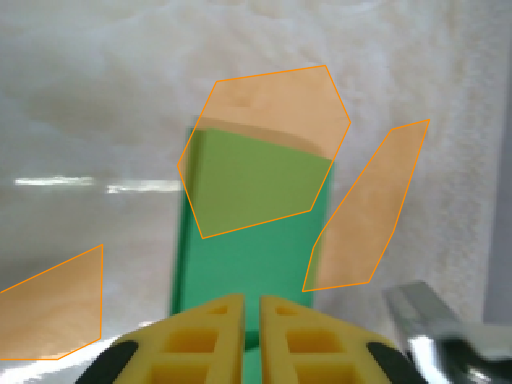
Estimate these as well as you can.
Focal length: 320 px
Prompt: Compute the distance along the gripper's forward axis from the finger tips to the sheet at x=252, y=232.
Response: About 6.0 centimeters.

